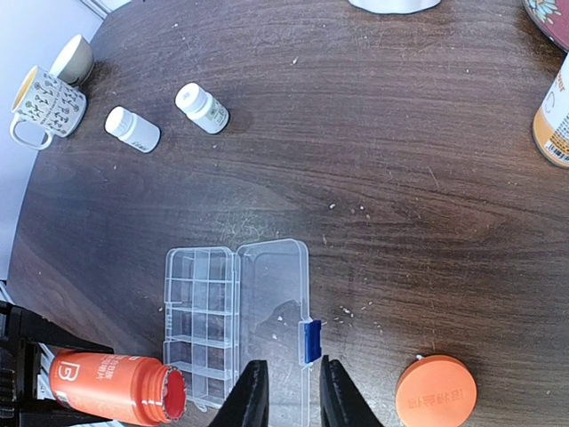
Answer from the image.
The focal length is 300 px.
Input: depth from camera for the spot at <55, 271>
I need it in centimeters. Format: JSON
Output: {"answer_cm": 35}
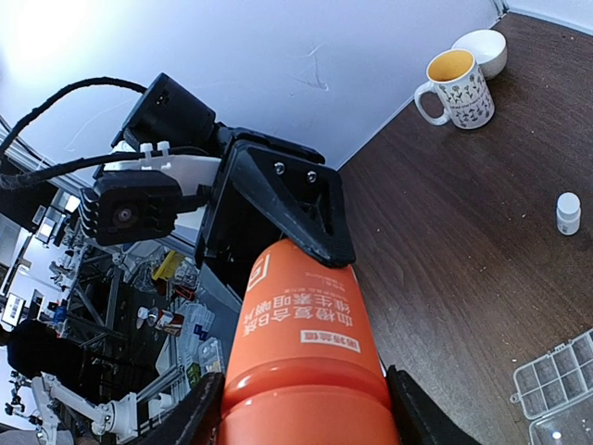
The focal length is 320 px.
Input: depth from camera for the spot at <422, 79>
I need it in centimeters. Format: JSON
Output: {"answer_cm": 65}
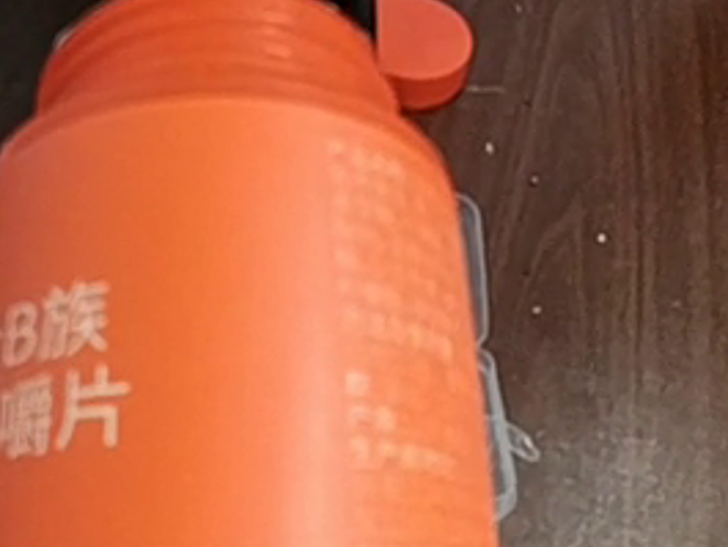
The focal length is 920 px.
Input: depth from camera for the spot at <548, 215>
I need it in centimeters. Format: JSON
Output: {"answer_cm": 34}
